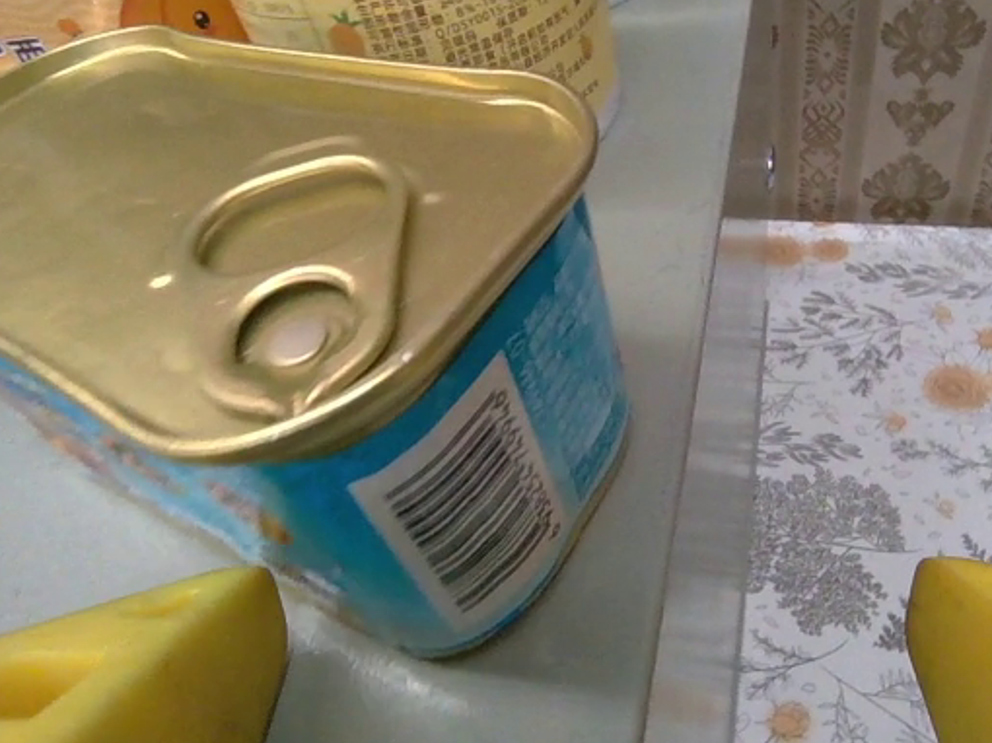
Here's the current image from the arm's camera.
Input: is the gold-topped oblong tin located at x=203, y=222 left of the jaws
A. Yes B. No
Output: A.
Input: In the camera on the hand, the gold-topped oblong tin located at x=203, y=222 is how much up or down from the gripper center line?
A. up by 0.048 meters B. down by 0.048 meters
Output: A.
